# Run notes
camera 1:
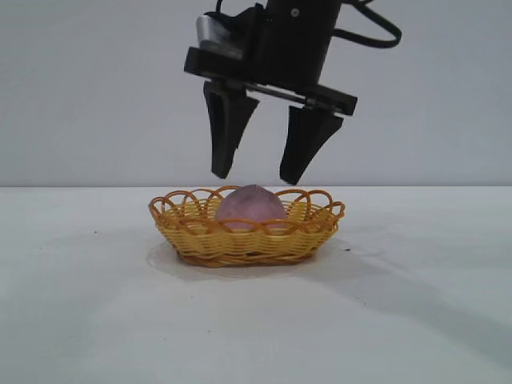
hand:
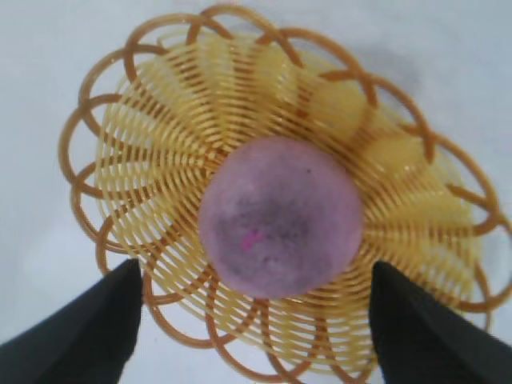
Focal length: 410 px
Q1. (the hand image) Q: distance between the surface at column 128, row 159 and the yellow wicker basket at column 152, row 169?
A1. 11mm

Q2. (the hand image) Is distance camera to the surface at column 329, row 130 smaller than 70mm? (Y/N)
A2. N

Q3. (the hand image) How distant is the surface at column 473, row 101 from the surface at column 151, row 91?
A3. 132mm

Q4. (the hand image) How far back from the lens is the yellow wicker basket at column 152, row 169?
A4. 177mm

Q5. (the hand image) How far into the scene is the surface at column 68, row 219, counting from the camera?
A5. 211mm

